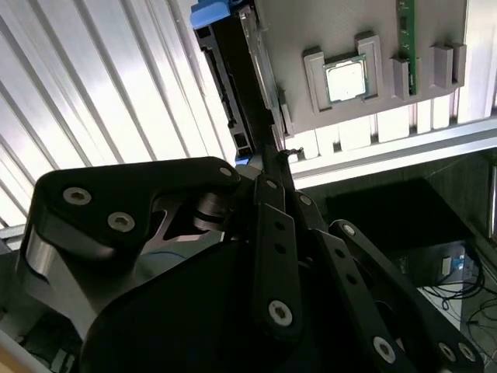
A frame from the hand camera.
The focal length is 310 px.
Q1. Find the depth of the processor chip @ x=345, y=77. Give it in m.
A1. 0.27

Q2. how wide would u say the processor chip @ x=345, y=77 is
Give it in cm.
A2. 3

